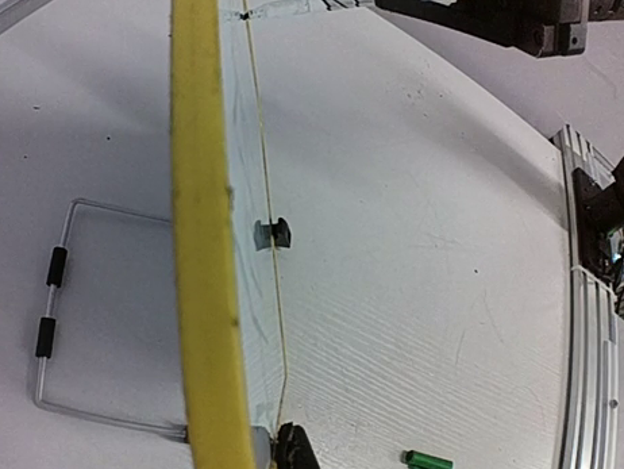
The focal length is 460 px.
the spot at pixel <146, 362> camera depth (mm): 283
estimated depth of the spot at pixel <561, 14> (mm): 187
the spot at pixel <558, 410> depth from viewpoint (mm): 424
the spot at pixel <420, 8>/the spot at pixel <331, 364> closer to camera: spot at pixel <420, 8>
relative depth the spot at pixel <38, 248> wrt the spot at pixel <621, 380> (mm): -200
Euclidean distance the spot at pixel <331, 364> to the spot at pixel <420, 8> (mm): 252
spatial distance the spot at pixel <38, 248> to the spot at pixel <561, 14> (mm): 350
